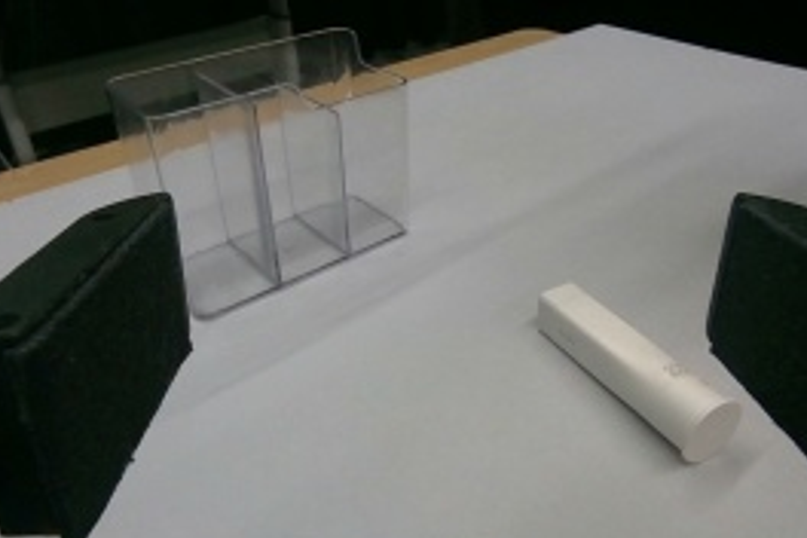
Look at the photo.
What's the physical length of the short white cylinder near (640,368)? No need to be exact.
9 cm.

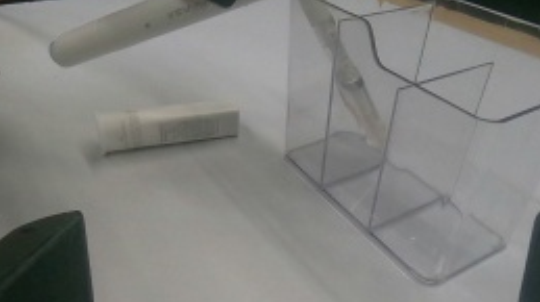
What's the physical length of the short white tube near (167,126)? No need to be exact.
9 cm.

